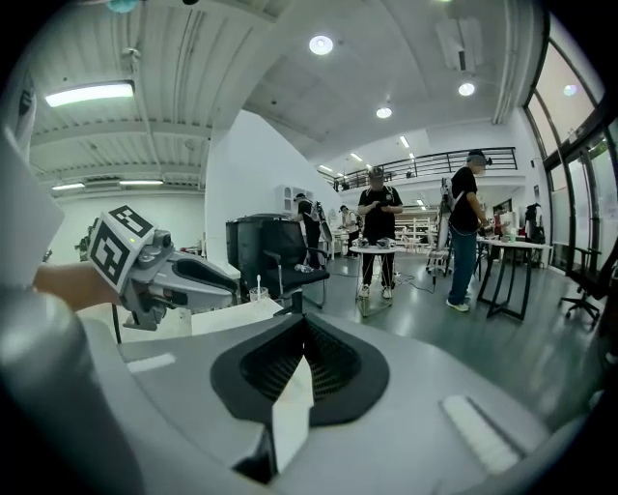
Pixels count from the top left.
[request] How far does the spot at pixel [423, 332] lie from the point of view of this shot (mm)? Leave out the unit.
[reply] 951
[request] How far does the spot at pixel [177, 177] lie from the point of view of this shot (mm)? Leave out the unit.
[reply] 3357
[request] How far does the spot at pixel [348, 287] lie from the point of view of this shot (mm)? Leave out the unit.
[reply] 2166
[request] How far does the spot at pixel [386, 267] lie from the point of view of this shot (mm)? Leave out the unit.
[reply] 1764
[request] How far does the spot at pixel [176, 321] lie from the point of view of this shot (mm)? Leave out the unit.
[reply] 1485
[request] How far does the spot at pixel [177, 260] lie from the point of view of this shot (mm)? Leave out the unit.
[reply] 167
